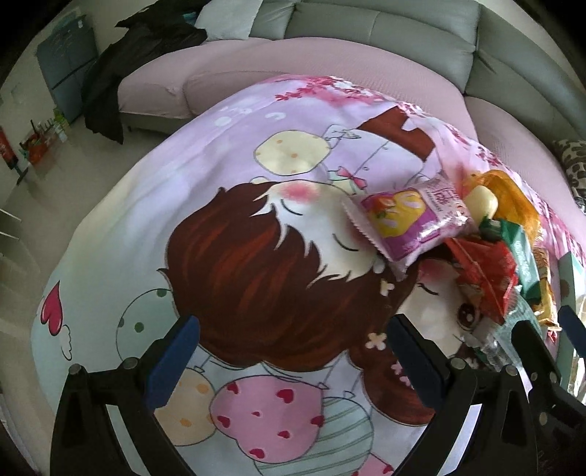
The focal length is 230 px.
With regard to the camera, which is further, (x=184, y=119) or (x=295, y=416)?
(x=184, y=119)

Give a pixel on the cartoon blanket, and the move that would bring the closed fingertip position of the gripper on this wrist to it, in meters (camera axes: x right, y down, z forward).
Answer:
(234, 256), offset (-0.037, -0.032, 0.010)

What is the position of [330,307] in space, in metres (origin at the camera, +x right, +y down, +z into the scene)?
(0.023, 0.033, 0.132)

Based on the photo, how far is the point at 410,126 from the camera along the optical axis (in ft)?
0.72

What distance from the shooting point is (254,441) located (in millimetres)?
94

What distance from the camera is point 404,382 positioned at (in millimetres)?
111

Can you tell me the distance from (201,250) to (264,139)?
0.12 metres

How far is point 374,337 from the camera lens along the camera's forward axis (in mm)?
125

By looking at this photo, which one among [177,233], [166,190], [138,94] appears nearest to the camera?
[177,233]

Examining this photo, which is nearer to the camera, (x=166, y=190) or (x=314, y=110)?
(x=166, y=190)

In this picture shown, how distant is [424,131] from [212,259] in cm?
27.6

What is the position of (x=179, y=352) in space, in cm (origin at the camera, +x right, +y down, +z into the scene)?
(-4.8, 4.3, 8.1)

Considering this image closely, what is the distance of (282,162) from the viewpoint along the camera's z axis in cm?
17.7

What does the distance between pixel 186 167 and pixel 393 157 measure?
0.19 m

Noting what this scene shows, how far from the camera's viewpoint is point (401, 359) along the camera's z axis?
0.284 feet

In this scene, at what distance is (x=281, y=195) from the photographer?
163 millimetres

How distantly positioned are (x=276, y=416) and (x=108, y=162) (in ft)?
4.66

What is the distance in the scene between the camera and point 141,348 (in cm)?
10.9
